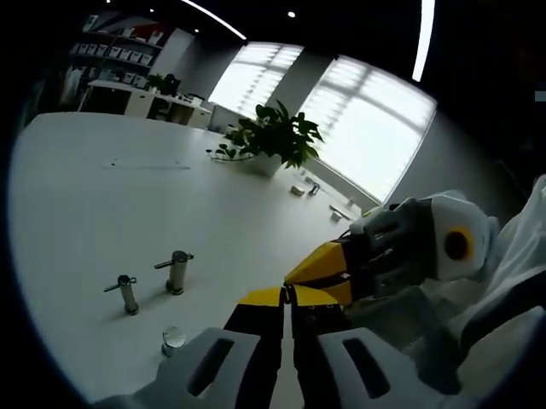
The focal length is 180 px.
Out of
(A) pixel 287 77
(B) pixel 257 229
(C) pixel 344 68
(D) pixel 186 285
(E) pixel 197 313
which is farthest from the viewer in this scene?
(A) pixel 287 77

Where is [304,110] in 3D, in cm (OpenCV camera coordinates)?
(30.2, -148.3, 245.2)

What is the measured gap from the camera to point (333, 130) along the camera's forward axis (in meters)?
2.313

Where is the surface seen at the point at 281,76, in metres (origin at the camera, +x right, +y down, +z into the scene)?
(-0.058, -2.362, 2.613)

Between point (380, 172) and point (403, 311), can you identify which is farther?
point (380, 172)

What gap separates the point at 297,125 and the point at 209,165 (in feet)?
1.526

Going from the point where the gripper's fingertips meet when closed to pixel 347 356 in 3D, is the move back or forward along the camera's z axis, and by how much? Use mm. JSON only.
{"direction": "back", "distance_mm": 71}

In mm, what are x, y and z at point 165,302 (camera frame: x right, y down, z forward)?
(-147, 117, 165)

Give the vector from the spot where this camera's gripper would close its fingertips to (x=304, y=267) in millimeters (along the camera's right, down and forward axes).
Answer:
(10, -17, 7)

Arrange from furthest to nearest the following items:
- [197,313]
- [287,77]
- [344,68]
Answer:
1. [287,77]
2. [344,68]
3. [197,313]

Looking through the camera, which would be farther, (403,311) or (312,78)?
(312,78)

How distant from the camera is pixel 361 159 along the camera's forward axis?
221.7cm

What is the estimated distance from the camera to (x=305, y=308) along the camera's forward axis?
0.083 metres

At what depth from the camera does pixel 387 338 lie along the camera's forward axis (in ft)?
0.637

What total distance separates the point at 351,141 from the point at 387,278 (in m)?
2.465

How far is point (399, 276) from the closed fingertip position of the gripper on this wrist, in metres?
0.098

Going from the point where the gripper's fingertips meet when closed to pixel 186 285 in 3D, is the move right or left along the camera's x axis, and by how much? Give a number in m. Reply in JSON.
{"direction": "left", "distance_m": 0.138}

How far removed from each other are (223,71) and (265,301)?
15.608ft

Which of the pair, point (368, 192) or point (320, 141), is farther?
point (320, 141)

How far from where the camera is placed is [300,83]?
237.8 centimetres

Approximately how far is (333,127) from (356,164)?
2.060 ft

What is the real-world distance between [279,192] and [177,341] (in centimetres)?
69.8

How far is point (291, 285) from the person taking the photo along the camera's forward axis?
0.121 metres

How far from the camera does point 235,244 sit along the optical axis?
0.342 meters

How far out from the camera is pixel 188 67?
11.452 ft

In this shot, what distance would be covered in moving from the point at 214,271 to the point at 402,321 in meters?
0.318

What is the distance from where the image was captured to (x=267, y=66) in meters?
2.713
